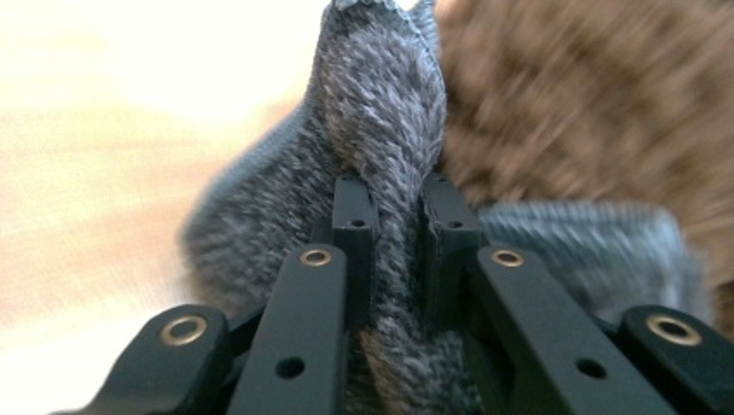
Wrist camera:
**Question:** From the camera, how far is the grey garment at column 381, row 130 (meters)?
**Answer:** Roughly 0.098 m from the viewpoint.

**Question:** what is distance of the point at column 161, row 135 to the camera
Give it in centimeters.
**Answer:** Close to 18.0 cm.

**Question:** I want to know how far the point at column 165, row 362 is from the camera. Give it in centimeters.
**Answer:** 5.3 cm, roughly.

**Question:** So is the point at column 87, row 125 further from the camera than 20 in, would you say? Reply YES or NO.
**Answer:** NO.

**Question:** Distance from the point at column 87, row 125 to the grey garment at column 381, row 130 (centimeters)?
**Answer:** Approximately 15.1 cm.

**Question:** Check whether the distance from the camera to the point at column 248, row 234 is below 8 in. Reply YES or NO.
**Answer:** YES.

